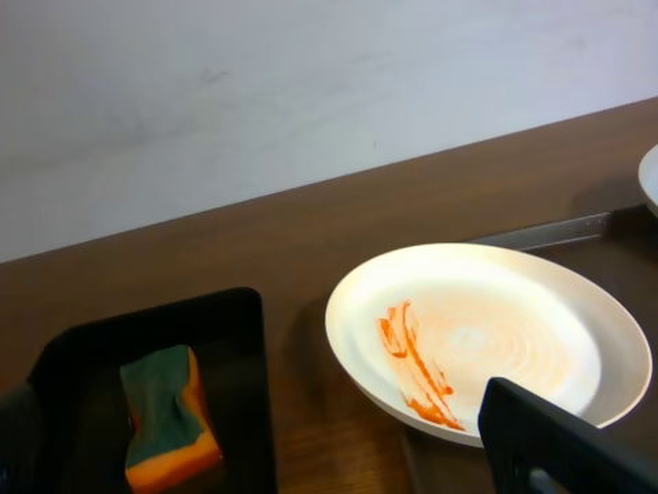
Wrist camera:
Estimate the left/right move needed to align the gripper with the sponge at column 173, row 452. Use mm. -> left by 54 mm
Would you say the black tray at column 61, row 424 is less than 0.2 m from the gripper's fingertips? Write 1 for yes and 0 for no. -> 0
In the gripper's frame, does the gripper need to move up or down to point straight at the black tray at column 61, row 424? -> down
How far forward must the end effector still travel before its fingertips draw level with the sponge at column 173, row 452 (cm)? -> 11.5 cm
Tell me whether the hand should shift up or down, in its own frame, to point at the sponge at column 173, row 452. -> down
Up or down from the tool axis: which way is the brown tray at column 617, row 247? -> down
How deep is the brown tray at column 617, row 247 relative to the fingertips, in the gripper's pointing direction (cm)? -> 25.0 cm
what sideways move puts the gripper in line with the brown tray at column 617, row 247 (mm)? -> right by 286 mm
